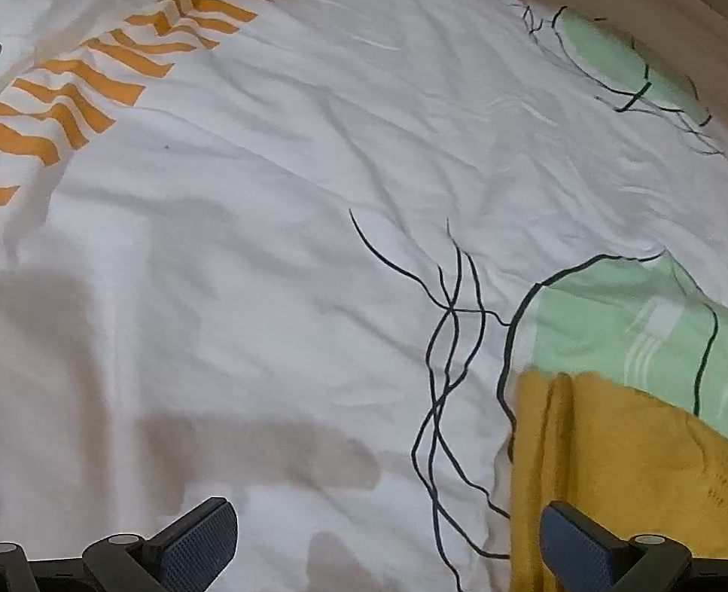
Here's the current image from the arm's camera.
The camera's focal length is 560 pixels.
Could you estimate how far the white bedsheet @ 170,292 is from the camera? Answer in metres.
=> Approx. 0.223 m
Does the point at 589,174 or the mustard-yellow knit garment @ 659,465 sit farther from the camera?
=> The point at 589,174
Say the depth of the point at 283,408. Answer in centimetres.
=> Approx. 20.7 cm
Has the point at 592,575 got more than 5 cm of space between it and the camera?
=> Yes
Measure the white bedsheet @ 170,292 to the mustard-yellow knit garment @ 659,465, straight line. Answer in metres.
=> Approx. 0.242 m
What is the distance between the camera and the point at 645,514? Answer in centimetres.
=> Approx. 22.1 cm
